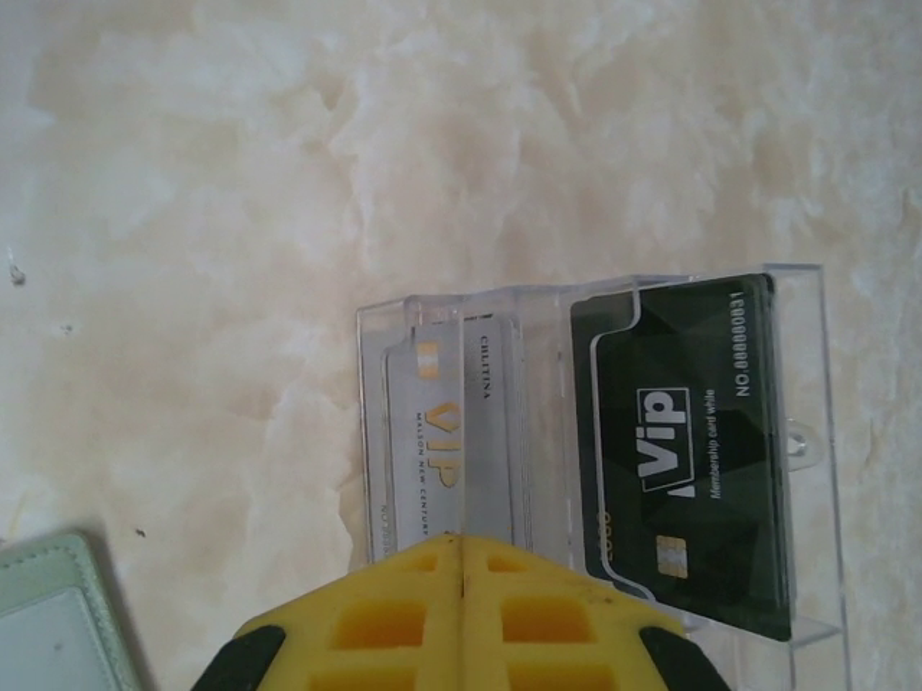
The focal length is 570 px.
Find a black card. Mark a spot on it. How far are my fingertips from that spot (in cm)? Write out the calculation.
Where the fingertips would meet: at (465, 565), depth: about 9.3 cm
Black card: at (677, 396), depth: about 15.5 cm
Ahead = object depth - fingertip depth = 15.5 - 9.3 = 6.2 cm
Right of the fingertips: about 5.9 cm
Down from the fingertips: about -2.3 cm
Straight-line distance = sqrt(ahead^2 + right^2 + down^2) = sqrt(6.2^2 + 5.9^2 + (-2.3)^2) = 8.9 cm
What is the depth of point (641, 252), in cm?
25.6
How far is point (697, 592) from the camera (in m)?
0.153
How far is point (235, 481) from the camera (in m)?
0.173
